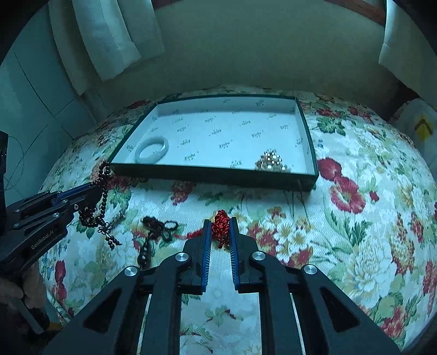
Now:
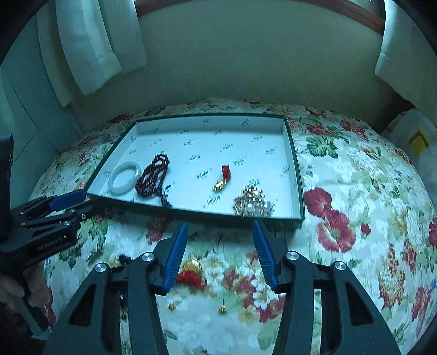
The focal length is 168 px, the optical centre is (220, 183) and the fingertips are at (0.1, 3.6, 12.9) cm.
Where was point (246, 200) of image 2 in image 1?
[266, 162]
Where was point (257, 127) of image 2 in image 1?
[271, 107]
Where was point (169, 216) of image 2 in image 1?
[193, 180]
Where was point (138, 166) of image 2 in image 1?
[165, 139]
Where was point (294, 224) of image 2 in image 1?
[309, 182]
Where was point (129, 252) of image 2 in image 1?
[153, 214]
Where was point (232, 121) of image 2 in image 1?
[249, 101]
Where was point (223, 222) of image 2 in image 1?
[244, 182]
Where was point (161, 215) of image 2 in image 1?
[185, 179]
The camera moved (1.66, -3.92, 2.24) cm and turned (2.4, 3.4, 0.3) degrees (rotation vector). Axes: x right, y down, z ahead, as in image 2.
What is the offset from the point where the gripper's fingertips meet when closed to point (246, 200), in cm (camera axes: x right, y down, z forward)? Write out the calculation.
Same point in image 1: (266, 162)
Lens distortion: small
With the camera's turn undone = (266, 162) rotated by (-2.4, -3.4, -0.3) degrees = (255, 169)
Disparity in y = 169 - 200 = -31 px
Pixels from centre = 169 - 183 = -14 px
Depth = (focal length * move down - pixels from centre * move ahead) / disparity = (168 * (-3.92) - (-14) * 2.24) / (-31) = (-658.56 - (-31.36)) / (-31) = -627.2 / (-31) = 20.2 cm
Right of the camera = (x - centre x) * depth / focal length = (246 - 220) * 20.2 / 168 = 3.1 cm
Down from the camera = (y - centre y) * depth / focal length = (200 - 183) * 20.2 / 168 = 2.0 cm
Offset = (right, down, depth) - fingertips = (3.1, 2.0, 20.2) - (0.1, 3.6, 12.9) = (3.0, -1.6, 7.3) cm
If I closed now, would that point be between the fingertips? no
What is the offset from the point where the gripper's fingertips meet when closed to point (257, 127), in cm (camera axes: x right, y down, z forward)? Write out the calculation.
Same point in image 1: (271, 107)
Lens distortion: too large to triangulate
Estimated depth ≈ 31.1 cm
Right of the camera ≈ 7.2 cm
Down from the camera ≈ -10.9 cm
Offset = (right, down, depth) - fingertips = (7.2, -10.9, 31.1) - (0.1, 3.6, 12.9) = (7.1, -14.5, 18.2) cm
If I closed now, would that point be between the fingertips? no
